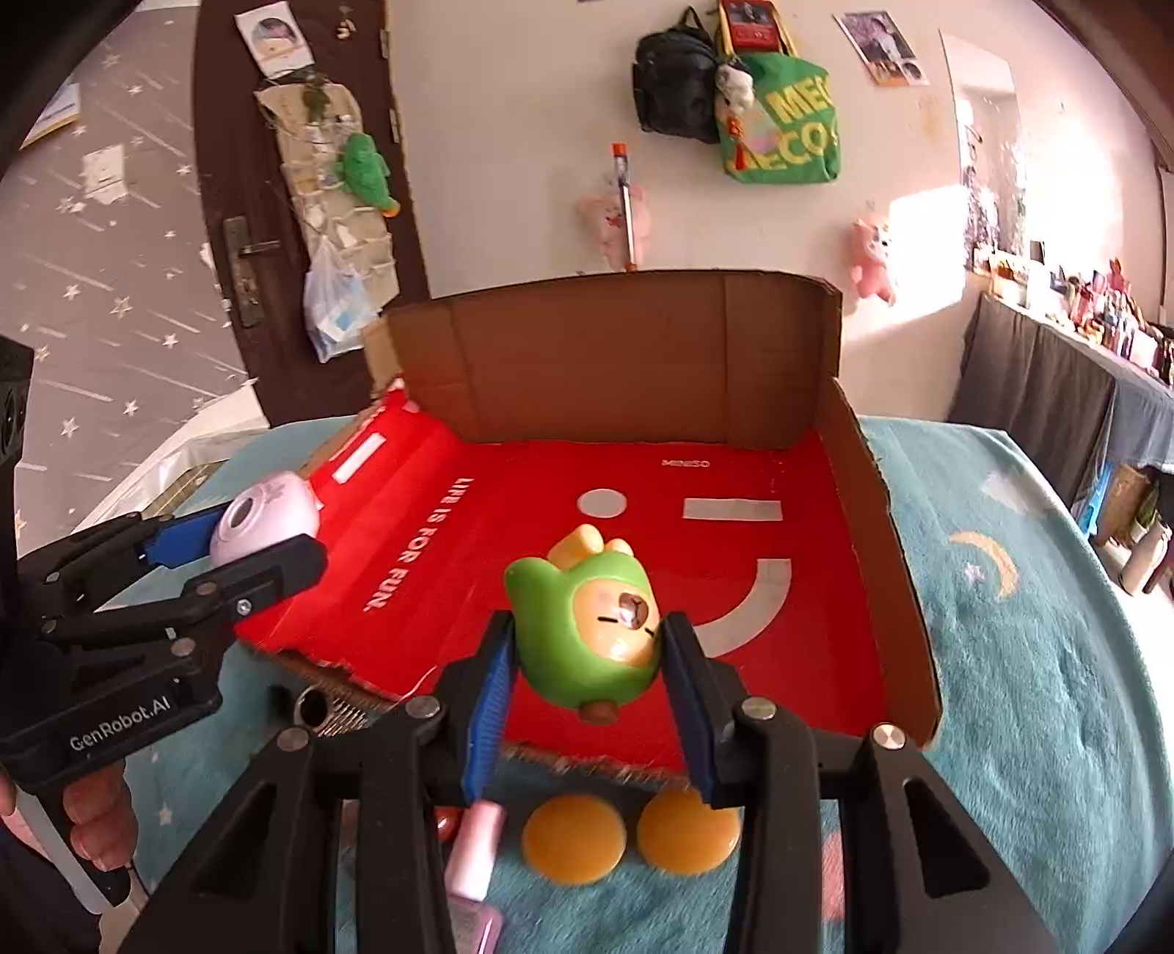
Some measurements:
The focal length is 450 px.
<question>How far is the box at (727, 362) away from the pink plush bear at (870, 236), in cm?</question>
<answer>111.2</answer>
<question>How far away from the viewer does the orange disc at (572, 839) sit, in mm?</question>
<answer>133</answer>
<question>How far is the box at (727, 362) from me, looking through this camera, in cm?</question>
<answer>29.9</answer>
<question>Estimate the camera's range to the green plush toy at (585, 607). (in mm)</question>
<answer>103</answer>
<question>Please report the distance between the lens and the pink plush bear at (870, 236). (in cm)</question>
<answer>89.1</answer>
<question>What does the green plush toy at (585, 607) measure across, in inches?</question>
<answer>1.4</answer>
